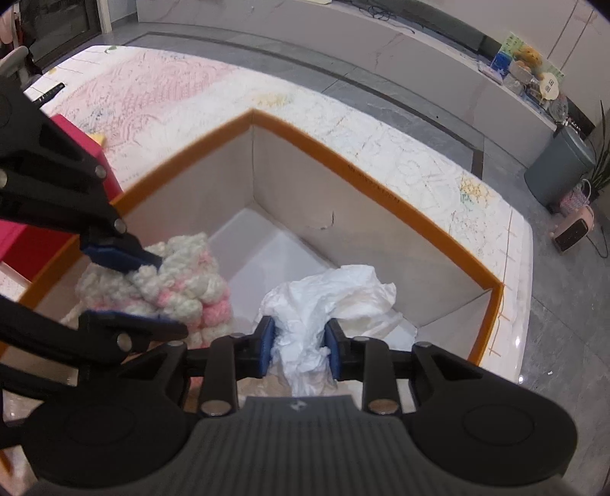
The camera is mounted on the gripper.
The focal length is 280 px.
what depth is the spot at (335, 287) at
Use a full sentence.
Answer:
The camera sees the spot at (335, 287) at a depth of 14.6 cm.
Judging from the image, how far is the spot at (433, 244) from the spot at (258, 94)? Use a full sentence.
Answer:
The direct distance between the spot at (433, 244) and the spot at (258, 94) works out to 33.3 cm.
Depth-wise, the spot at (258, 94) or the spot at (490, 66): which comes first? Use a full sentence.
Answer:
Between the spot at (258, 94) and the spot at (490, 66), the one more in the foreground is the spot at (258, 94).
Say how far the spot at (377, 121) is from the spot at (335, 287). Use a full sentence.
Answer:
The distance from the spot at (377, 121) to the spot at (335, 287) is 31.8 cm.
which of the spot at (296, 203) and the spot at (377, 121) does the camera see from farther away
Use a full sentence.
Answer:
Of the spot at (296, 203) and the spot at (377, 121), the more remote from the camera is the spot at (377, 121).
